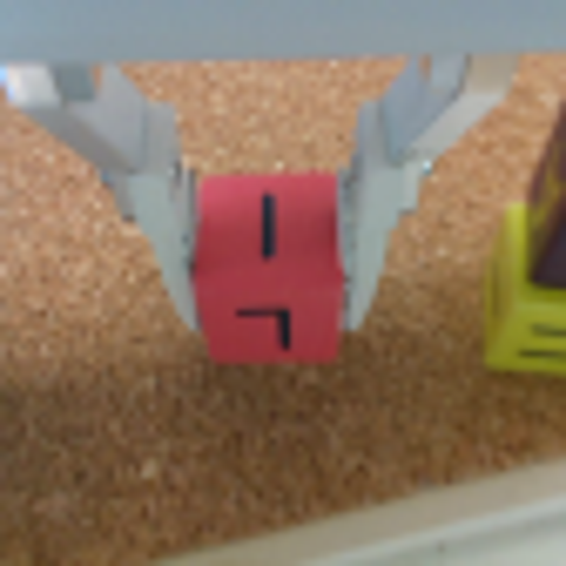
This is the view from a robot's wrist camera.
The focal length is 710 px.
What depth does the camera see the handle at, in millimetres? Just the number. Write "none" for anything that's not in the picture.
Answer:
none
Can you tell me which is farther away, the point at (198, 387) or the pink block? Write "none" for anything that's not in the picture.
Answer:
point at (198, 387)
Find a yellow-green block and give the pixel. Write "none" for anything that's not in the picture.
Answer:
(528, 320)
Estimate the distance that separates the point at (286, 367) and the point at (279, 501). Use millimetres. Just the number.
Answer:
39
